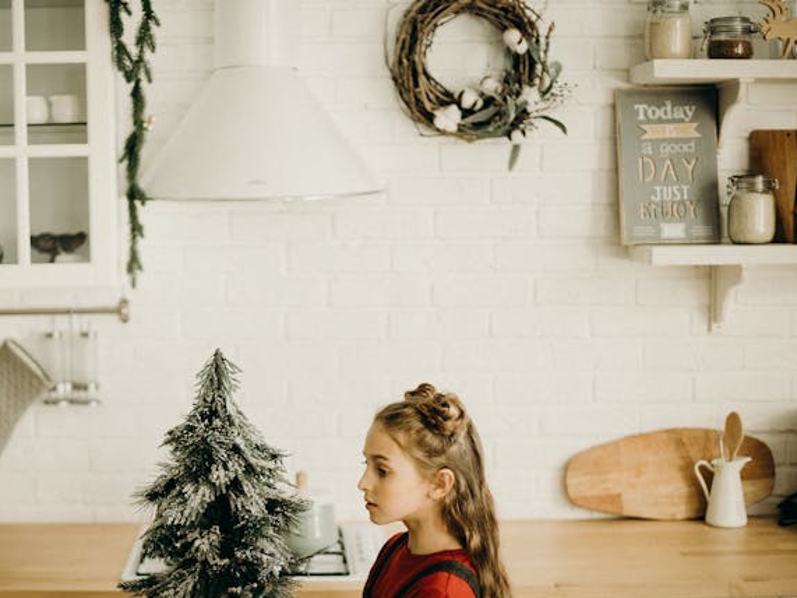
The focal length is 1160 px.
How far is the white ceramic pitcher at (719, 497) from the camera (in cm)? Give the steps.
Endpoints: (722, 457), (722, 528)
Real span ~ 18.7 cm
Span in pixels = 528 - 457 = 71 px
Distance from the camera = focal length * real span / span in pixels = 1160 * 18.7 / 71 = 305.5 cm
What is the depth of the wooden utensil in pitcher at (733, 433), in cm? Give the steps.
Endpoints: (736, 411), (732, 460)
Real span ~ 13.2 cm
Span in pixels = sqrt((736 - 732)**2 + (460 - 411)**2) = 49 px
Distance from the camera = focal length * real span / span in pixels = 1160 * 13.2 / 49 = 312.5 cm
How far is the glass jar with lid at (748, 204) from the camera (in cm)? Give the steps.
Endpoints: (751, 173), (751, 244)
Real span ~ 18.1 cm
Span in pixels = 244 - 173 = 71 px
Distance from the camera = focal length * real span / span in pixels = 1160 * 18.1 / 71 = 295.7 cm
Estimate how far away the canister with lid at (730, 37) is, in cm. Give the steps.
Endpoints: (703, 31), (757, 31)
Real span ~ 13.7 cm
Span in pixels = 757 - 703 = 54 px
Distance from the camera = focal length * real span / span in pixels = 1160 * 13.7 / 54 = 294.3 cm
